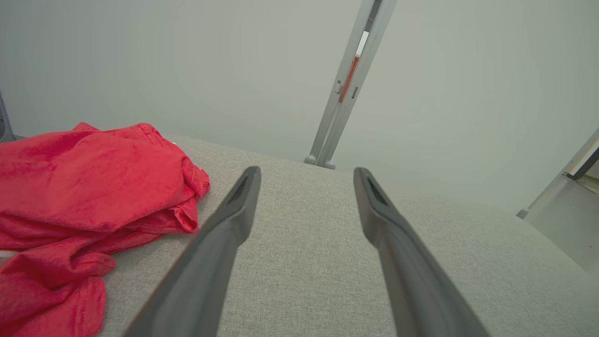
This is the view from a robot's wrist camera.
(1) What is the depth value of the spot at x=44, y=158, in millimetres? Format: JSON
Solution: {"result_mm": 204}
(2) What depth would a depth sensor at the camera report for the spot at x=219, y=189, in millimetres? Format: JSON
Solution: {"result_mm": 331}
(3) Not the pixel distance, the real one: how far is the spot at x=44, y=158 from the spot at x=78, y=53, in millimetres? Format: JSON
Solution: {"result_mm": 617}
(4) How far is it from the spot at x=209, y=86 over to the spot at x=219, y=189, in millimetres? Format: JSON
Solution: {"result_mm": 454}
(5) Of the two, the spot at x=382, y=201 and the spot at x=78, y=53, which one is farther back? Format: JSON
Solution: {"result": "spot at x=78, y=53"}
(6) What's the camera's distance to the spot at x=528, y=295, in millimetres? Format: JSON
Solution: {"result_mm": 327}
